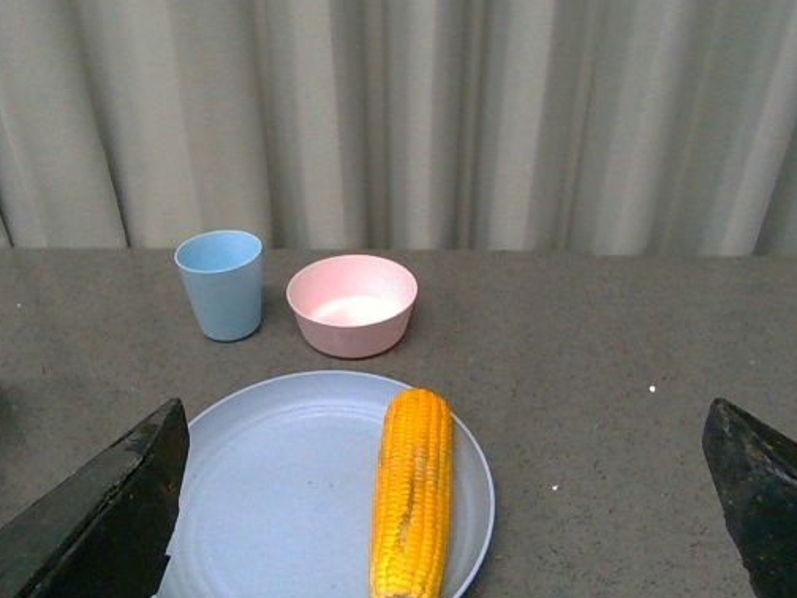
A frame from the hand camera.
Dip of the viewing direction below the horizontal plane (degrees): 32
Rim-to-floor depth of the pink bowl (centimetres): 4.0
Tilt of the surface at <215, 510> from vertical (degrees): 87
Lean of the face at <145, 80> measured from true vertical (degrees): 2
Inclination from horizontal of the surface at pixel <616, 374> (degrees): 0
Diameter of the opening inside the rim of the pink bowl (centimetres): 11.7
